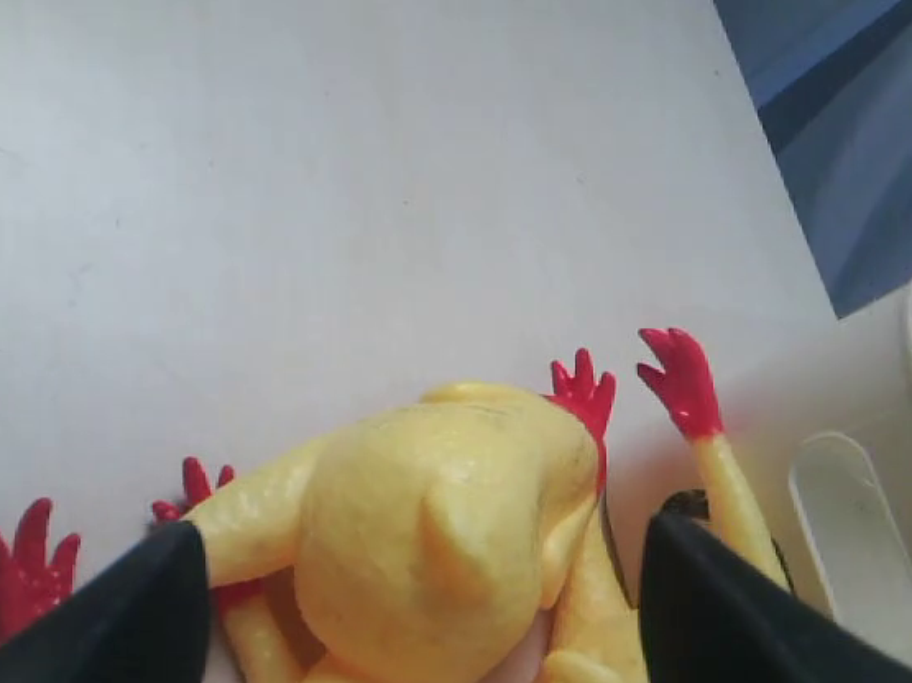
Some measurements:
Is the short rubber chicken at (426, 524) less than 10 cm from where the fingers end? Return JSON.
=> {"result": true}
